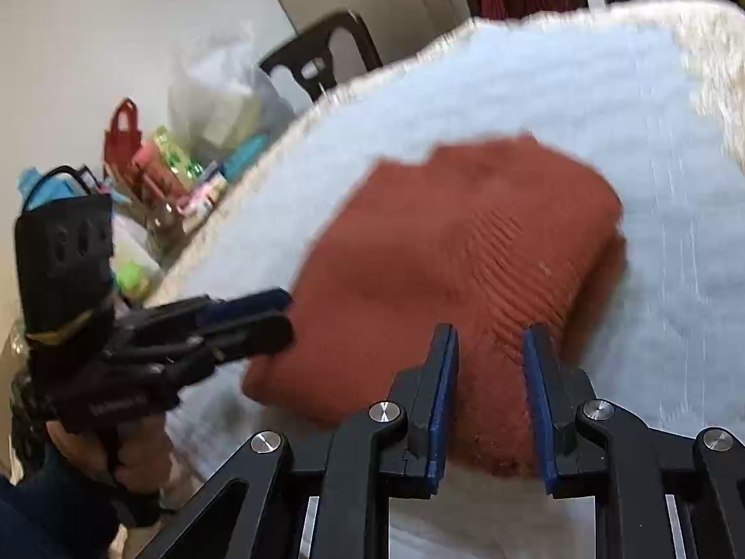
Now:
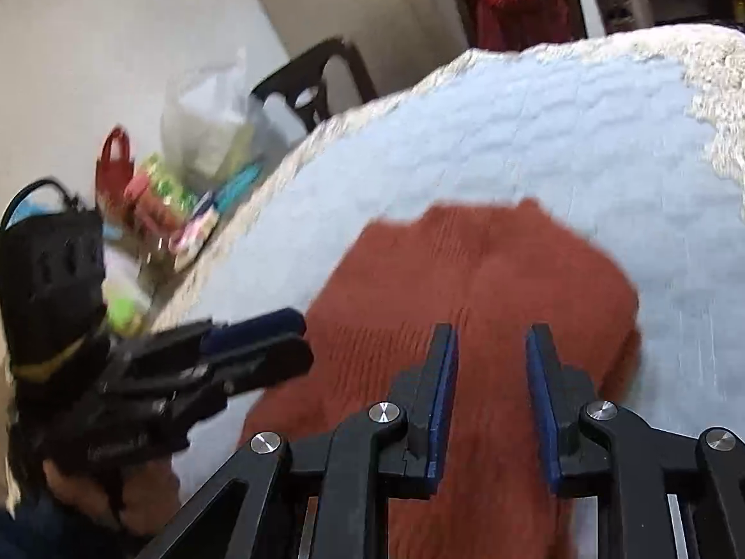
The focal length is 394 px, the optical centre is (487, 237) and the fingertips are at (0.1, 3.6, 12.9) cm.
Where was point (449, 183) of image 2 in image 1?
[451, 130]
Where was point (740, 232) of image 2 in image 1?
[720, 164]
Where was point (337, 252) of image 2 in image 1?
[345, 197]
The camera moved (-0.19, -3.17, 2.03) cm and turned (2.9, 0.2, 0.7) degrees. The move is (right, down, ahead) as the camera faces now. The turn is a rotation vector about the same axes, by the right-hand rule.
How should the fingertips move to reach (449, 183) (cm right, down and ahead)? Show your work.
Same point in image 1: (451, 130)
Lens distortion: small
With the camera's turn undone = (451, 130) rotated by (-2.9, -0.2, -0.7) degrees = (449, 152)
Parallax in y = 152 − 183 = -31 px
Pixels from centre = 152 − 237 = -85 px
Depth = (focal length × move down − pixels from centre × move ahead) ÷ parallax = (394 × (-3.17) − (-85) × 2.03) ÷ (-31) = (-1248.98 − (-172.55)) ÷ (-31) = -1076.43 ÷ (-31) = 34.7 cm
Right of the camera = (x − centre x) × depth ÷ focal length = (449 − 487) × 34.7 ÷ 394 = -3.3 cm
Down from the camera = (y − centre y) × depth ÷ focal length = (183 − 237) × 34.7 ÷ 394 = -4.8 cm
Offset = (right, down, depth) − fingertips = (-3.3, -4.8, 34.7) − (0.1, 3.6, 12.9) = (-3.4, -8.4, 21.8) cm
Would the fingertips close on that exact spot? no
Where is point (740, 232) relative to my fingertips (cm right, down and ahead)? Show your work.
Same point in image 1: (720, 164)
Lens distortion: too large to triangulate
Depth by eye ≈ 18.4 cm
Right of the camera ≈ 13.9 cm
Down from the camera ≈ -0.3 cm
Offset = (right, down, depth) − fingertips = (13.9, -0.3, 18.4) − (0.1, 3.6, 12.9) = (13.8, -3.9, 5.5) cm
Would the fingertips close on that exact spot? no
